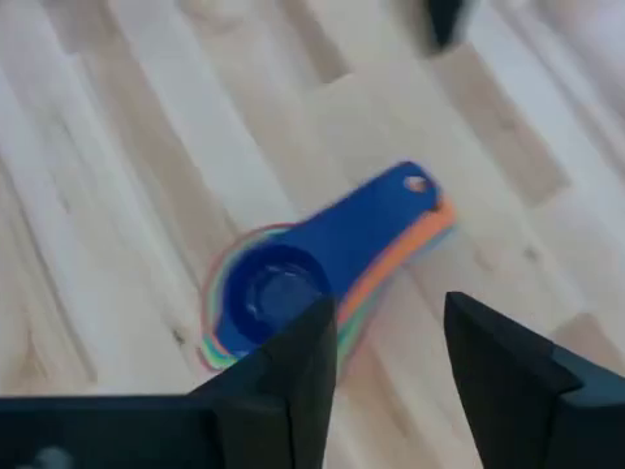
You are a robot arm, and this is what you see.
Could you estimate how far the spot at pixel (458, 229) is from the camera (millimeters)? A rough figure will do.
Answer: Looks like 273mm.
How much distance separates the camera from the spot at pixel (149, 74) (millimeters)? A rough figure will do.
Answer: Maybe 314mm.
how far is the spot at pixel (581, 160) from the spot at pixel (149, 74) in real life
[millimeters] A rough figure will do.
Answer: Roughly 313mm in a straight line.
